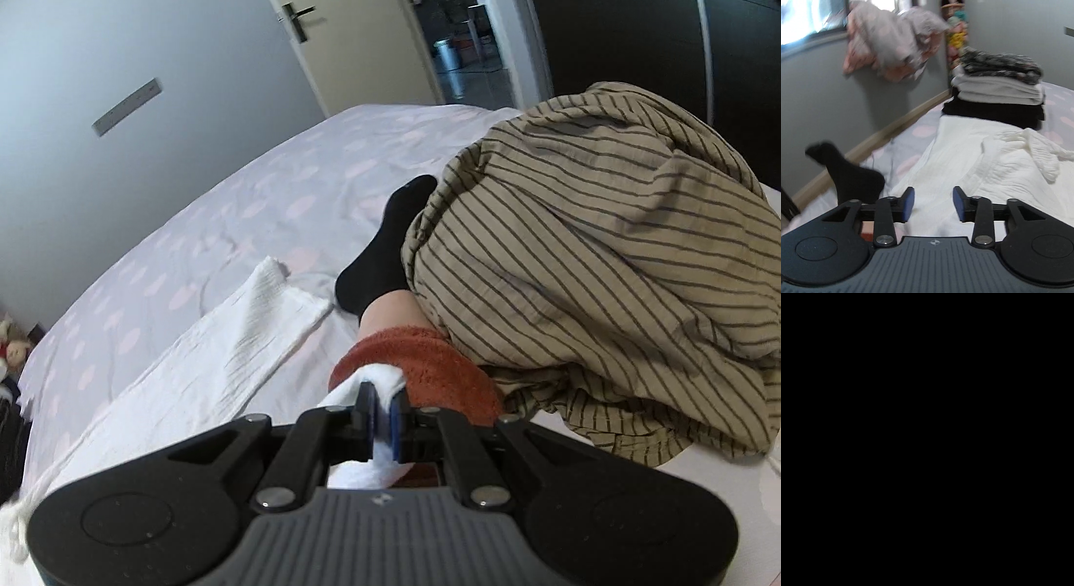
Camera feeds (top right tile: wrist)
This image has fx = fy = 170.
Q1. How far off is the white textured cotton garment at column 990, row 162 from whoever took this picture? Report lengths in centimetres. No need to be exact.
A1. 27 centimetres.

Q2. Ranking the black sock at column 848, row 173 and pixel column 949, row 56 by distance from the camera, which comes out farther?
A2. Pixel column 949, row 56 sits farther back.

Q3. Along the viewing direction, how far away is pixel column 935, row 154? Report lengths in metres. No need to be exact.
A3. It's roughly 0.33 metres from the lens.

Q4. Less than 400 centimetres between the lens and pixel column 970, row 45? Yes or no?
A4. yes

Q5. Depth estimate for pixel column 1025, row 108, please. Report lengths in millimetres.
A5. It's 412 millimetres away.

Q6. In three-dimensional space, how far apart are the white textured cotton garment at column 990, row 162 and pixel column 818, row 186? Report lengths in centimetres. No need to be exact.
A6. Straight line: 116 centimetres.

